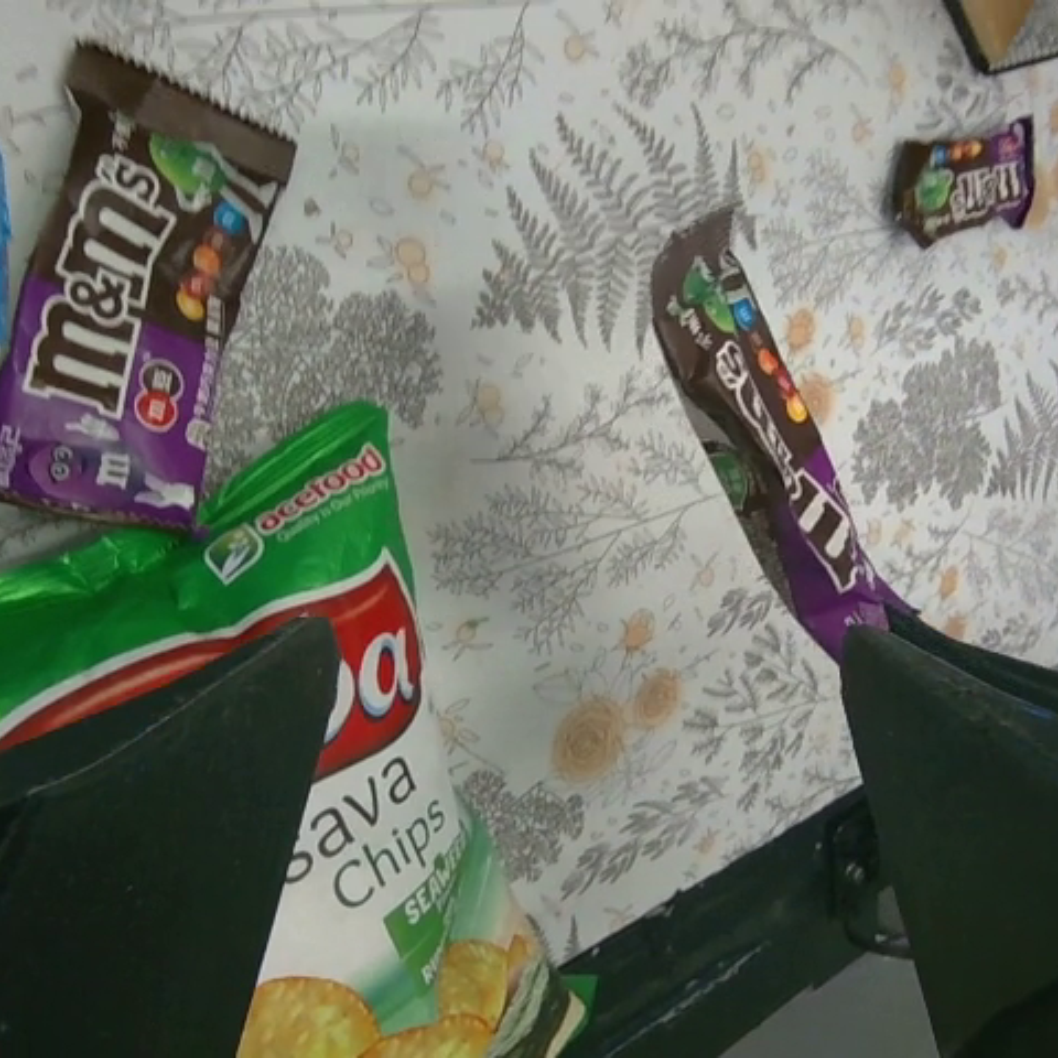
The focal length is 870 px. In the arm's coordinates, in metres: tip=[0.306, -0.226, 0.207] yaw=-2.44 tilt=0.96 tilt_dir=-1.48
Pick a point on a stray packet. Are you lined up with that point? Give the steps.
Stray packet: at (93, 417)
Where the gripper would land if lowered straight down: (318, 552)
Offset right in the image: about -0.050 m
Offset up in the image: about 0.038 m
Image right, in the arm's axes = (cos(yaw), sin(yaw)) = (cos(-2.44), sin(-2.44)) = (-0.764, -0.645)
Image up, in the arm's axes = (-sin(yaw), cos(yaw)) = (0.645, -0.764)
Move = offset right * image right + offset up * image up = -0.050 * (-0.764, -0.645) + 0.038 * (0.645, -0.764) = (0.063, 0.003) m
Target = tip + move = (0.306, -0.226) + (0.063, 0.003) = (0.369, -0.223) m
Length of the move = sqrt(0.063^2 + 0.003^2) = 0.063 m
Lined up (within 0.02 m)? 0.063 >= 0.02, so no
